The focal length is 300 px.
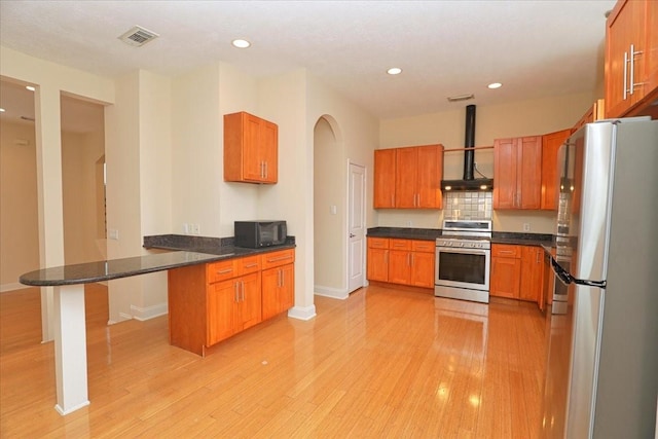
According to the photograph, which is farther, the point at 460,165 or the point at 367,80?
the point at 460,165

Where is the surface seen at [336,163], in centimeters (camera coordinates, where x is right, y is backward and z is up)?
(12, -455, 83)

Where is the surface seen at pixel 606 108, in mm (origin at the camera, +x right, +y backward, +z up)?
(1641, -1800, 658)

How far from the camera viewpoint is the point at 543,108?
14.7 ft

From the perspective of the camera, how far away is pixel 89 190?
598 cm

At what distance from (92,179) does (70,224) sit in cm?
97

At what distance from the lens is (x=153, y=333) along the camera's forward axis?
3.27 m

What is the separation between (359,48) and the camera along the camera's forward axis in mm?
3037

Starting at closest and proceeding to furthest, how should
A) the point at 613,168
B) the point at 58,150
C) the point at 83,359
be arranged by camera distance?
the point at 613,168
the point at 83,359
the point at 58,150

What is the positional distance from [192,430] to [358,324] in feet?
6.87

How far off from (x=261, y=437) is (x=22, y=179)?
6.52 m

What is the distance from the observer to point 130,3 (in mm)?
2342

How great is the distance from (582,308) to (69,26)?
409 cm

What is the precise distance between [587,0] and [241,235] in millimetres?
3660

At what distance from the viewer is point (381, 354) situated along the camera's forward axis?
2865 millimetres

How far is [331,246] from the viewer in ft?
15.2

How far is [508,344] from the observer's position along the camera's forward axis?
306 cm

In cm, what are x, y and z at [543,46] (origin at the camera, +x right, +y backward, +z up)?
(212, -300, 171)

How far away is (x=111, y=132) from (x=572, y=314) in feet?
15.7

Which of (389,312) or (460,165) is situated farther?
(460,165)

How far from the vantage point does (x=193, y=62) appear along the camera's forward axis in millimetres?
3346

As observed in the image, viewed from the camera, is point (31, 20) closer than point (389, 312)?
Yes

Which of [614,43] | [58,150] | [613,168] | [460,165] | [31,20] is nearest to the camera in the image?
[613,168]
